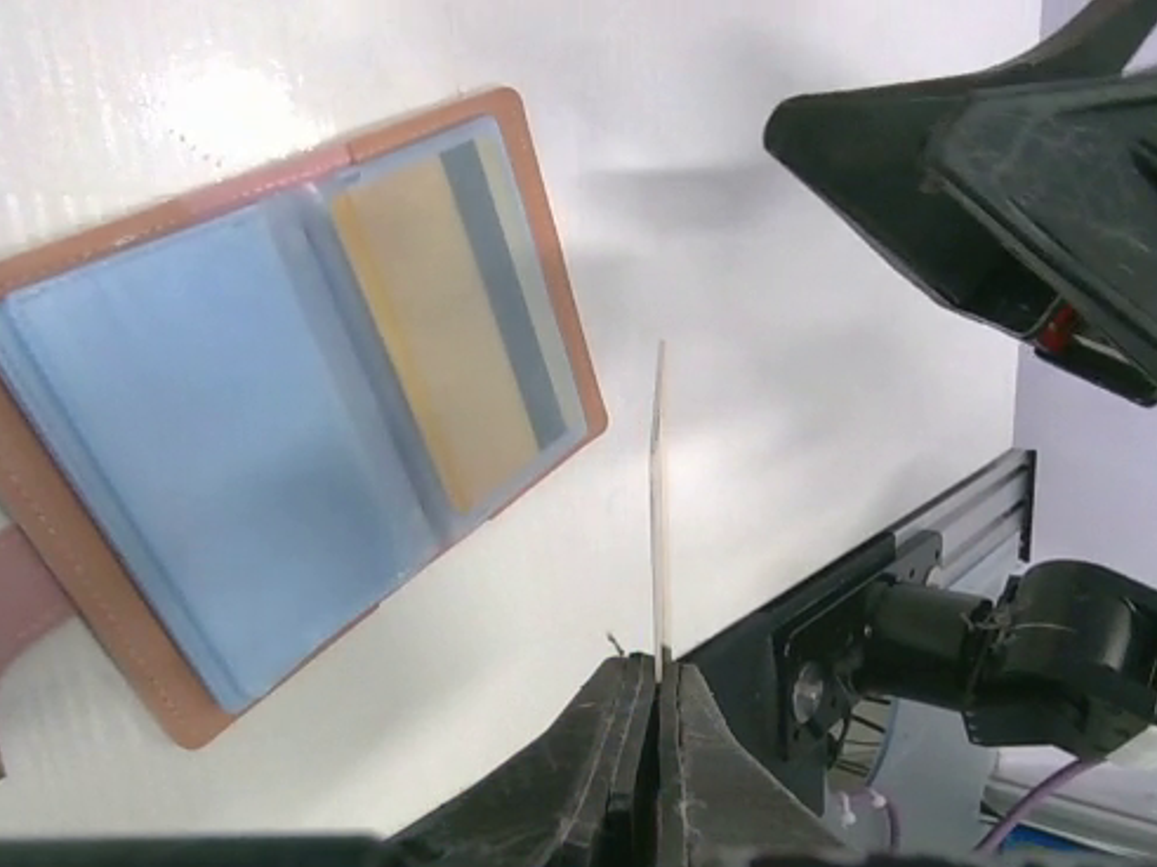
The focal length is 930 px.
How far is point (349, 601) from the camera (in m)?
0.23
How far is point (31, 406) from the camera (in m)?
0.17
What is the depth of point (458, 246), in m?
0.24
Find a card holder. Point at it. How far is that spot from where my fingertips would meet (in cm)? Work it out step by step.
Where the fingertips would meet: pixel (657, 672), depth ≈ 15.0 cm
Card holder: pixel (243, 399), depth ≈ 20.1 cm
Forward = object depth - fingertip depth = 20.1 - 15.0 = 5.1 cm
Right of the fingertips ≈ -9.2 cm
Down from the fingertips ≈ -5.4 cm
Straight-line distance = √(forward² + right² + down²) = √(5.1² + (-9.2)² + (-5.4)²) = 11.8 cm
